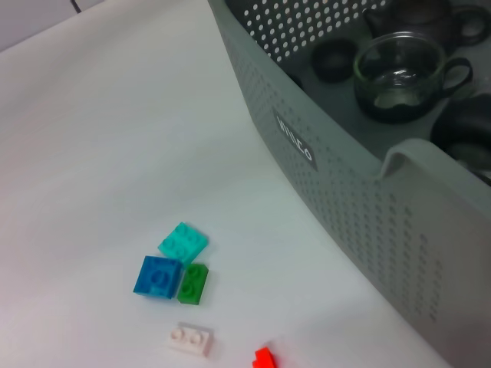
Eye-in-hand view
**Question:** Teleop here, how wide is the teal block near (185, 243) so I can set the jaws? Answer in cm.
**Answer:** 3.1 cm

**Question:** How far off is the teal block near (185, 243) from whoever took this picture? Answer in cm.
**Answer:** 39.3 cm

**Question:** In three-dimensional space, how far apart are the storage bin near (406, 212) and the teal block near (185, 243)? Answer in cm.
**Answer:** 22.8 cm

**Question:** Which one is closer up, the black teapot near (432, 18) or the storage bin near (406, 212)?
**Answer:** The storage bin

